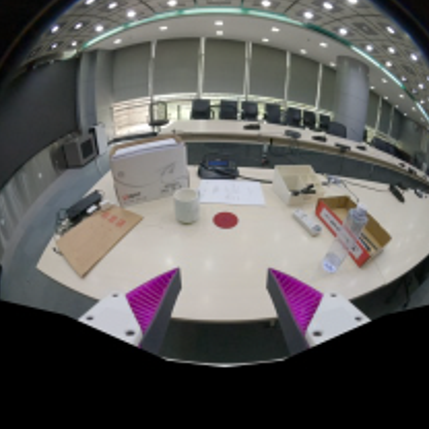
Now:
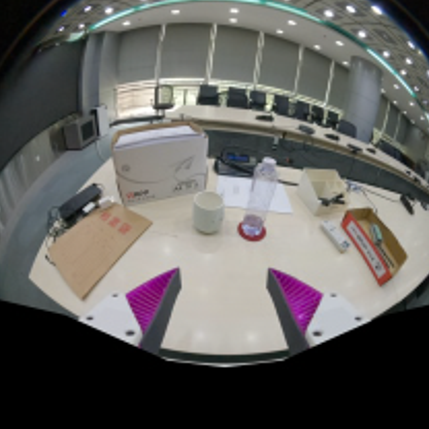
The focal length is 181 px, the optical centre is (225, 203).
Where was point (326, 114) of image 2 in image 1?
[318, 118]
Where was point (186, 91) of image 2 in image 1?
[180, 107]
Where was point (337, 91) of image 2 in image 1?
[326, 94]
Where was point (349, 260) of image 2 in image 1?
[322, 243]
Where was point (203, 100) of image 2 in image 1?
[196, 114]
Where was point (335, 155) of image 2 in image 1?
[324, 156]
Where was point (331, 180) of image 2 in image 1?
[304, 174]
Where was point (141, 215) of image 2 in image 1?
[134, 213]
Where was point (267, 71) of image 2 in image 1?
[256, 80]
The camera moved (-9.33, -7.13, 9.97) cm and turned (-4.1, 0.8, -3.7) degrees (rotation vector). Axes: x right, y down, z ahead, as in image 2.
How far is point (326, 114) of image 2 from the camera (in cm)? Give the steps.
Match in image 1: (318, 118)
Lens distortion: too large to triangulate
Estimated depth: about 503.3 cm
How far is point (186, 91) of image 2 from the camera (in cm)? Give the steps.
Match in image 1: (180, 107)
Lens distortion: too large to triangulate
Estimated depth: about 414.7 cm
